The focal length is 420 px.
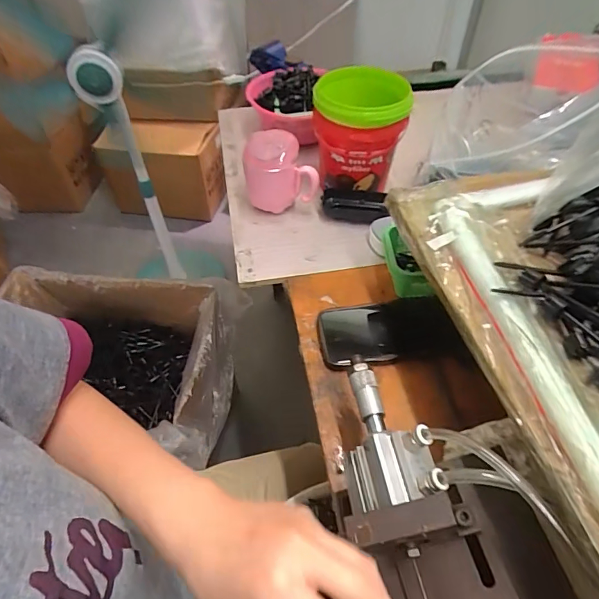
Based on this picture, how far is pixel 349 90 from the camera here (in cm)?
61.5

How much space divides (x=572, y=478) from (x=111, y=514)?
0.929ft

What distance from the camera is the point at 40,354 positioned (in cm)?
28.5

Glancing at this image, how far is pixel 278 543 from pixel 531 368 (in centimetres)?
20.1

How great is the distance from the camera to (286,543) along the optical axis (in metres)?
0.22

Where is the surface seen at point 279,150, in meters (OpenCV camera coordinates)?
(-0.028, -0.203, 0.563)

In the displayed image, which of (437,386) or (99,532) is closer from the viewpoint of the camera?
(99,532)

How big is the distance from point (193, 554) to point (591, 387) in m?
0.28

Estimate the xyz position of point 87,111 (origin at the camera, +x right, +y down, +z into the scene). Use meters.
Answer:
(-0.780, -0.693, 1.528)

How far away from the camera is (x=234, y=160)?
0.76m

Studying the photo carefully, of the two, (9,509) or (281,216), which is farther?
(281,216)

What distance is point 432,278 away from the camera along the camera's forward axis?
0.37 metres

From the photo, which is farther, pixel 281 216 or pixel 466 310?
pixel 281 216

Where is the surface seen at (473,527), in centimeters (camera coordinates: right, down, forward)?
(12.4, 16.2, 29.6)

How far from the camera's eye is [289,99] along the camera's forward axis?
2.308ft

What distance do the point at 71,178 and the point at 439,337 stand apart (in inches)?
70.46

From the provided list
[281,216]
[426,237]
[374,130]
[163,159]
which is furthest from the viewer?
[163,159]

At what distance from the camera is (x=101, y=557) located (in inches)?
9.31

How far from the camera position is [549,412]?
26.7 cm

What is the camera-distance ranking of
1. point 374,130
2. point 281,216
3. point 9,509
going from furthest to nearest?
point 281,216, point 374,130, point 9,509

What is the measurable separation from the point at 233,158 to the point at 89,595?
681 mm

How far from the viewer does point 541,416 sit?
27.1cm

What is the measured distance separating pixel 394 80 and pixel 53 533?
2.193 feet
